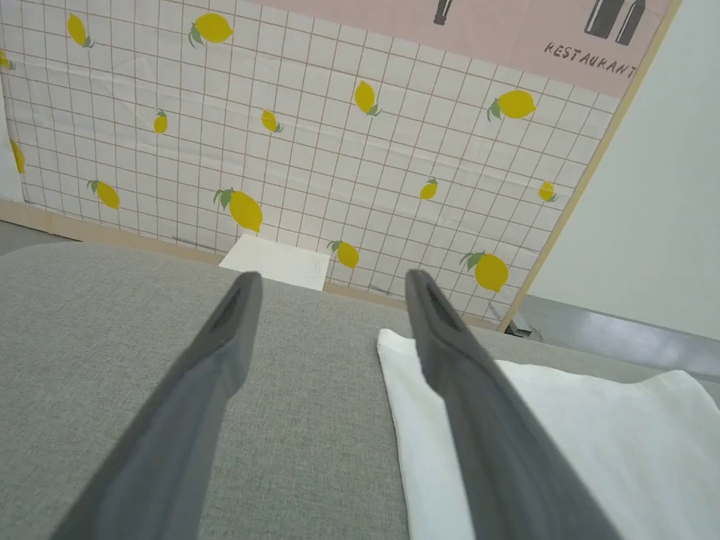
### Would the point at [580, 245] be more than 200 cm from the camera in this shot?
no

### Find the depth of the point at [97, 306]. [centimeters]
approx. 27.8 cm

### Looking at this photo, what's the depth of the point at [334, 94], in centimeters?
approx. 71.6 cm

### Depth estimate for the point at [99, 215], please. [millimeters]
approx. 857 mm

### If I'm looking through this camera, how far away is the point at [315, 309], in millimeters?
approx. 351 mm

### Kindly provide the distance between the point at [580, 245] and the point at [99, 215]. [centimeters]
approx. 127.8 cm

